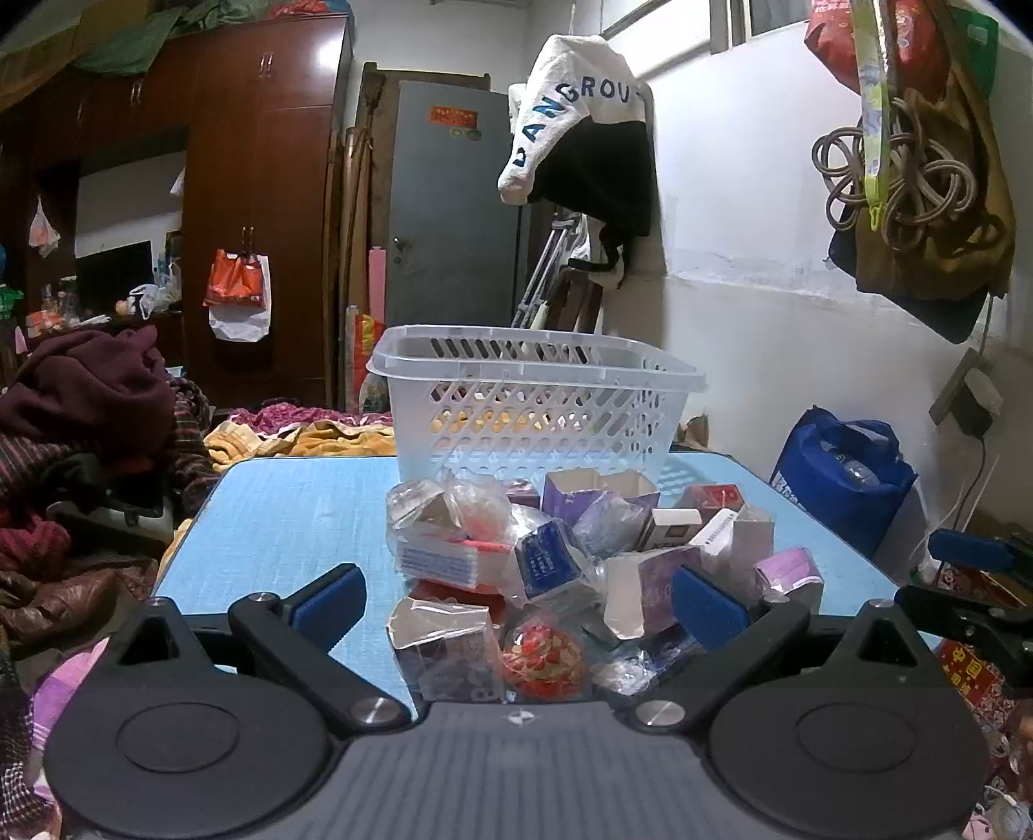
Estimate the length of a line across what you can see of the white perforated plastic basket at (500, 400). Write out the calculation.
Physical span: about 24.7 cm
Edges: (390, 401), (681, 413)
Span in pixels = sqrt((681 - 390)^2 + (413 - 401)^2) = 291 px
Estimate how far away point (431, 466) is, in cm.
39.1
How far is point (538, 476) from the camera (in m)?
0.409
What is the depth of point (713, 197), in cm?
103.5
